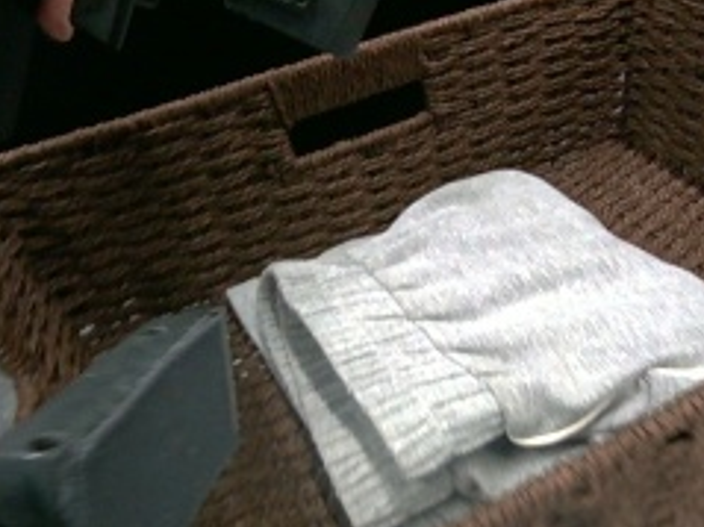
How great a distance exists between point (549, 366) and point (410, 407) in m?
0.053

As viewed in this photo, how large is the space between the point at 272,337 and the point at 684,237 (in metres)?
0.231

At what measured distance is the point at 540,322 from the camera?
24.6 cm

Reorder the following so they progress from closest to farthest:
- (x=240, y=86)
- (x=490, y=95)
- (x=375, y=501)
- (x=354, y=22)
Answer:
1. (x=354, y=22)
2. (x=375, y=501)
3. (x=240, y=86)
4. (x=490, y=95)

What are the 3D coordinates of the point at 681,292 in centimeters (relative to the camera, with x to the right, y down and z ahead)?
(13.9, 1.2, 25.2)

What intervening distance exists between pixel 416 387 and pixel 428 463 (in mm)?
29

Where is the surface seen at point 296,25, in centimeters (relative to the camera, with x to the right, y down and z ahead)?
(-1.6, -7.1, 19.9)

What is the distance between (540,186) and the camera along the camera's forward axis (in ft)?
1.150

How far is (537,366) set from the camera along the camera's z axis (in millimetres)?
227

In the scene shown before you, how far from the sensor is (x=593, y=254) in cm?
27.8

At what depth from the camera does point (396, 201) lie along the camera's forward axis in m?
0.387

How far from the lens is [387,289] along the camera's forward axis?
0.278 meters

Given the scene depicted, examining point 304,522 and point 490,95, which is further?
point 490,95

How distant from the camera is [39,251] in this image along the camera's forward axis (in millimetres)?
327

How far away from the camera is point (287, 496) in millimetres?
267

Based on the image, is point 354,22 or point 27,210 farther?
point 27,210

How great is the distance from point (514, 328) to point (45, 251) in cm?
22.5

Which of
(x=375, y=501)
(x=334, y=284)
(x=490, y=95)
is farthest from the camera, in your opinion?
(x=490, y=95)

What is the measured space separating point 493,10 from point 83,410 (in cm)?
33.2

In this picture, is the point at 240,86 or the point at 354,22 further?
the point at 240,86

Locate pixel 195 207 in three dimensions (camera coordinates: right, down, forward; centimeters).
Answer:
(-7.7, -2.8, 34.3)

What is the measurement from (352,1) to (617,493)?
0.153m

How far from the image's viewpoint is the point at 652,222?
353mm
